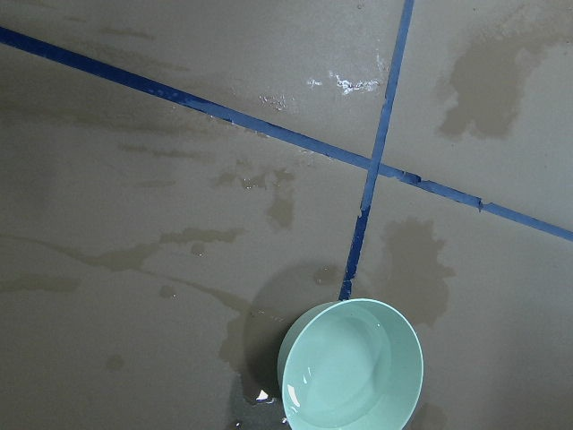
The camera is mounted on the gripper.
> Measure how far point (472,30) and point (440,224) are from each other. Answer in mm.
Somewhere around 193 millimetres.
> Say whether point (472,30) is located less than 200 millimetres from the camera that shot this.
no
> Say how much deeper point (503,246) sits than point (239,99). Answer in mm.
I'd say 94 millimetres.
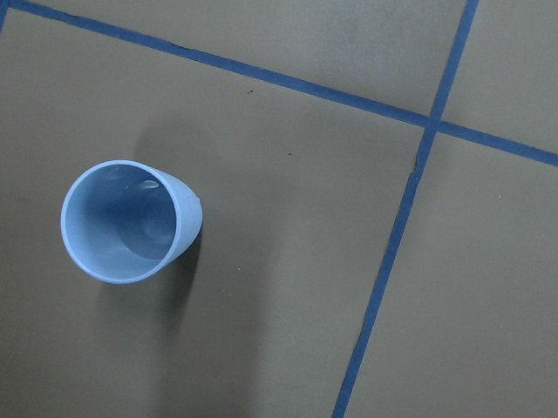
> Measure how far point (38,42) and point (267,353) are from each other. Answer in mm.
Somewhere around 348 millimetres.
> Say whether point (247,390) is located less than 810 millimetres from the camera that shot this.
yes
